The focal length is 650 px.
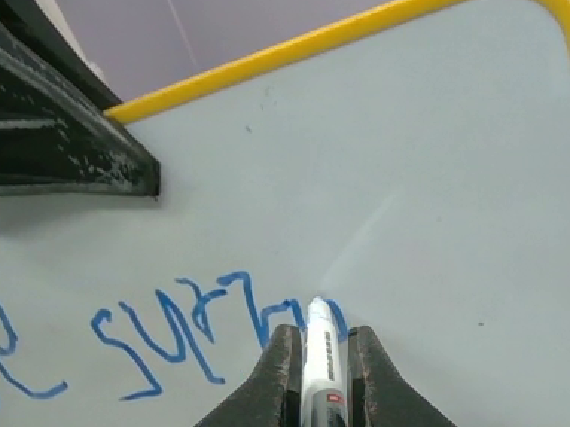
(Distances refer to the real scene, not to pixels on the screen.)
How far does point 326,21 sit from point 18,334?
1.890ft

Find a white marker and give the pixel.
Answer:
(323, 412)

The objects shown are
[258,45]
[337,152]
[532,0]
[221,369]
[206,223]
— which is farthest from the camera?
[258,45]

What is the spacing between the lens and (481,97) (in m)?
0.19

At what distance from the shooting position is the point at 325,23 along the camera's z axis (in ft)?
2.48

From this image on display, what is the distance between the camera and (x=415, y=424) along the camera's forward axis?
0.09 m

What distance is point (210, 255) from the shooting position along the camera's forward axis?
23.2 cm

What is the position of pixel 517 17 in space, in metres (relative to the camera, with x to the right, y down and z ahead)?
(0.064, -0.054, 0.178)

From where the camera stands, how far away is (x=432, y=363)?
0.22 m

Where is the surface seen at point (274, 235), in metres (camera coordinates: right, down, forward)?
(-0.003, 0.008, 0.222)

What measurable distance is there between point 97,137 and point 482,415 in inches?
6.38

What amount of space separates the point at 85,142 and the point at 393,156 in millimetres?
99

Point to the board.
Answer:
[466, 204]

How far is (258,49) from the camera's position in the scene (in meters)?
0.84

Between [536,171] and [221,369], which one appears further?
[221,369]

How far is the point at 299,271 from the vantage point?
225mm

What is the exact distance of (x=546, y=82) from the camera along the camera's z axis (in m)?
0.18

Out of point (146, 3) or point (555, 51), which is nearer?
point (555, 51)

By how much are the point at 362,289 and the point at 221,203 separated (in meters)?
0.06
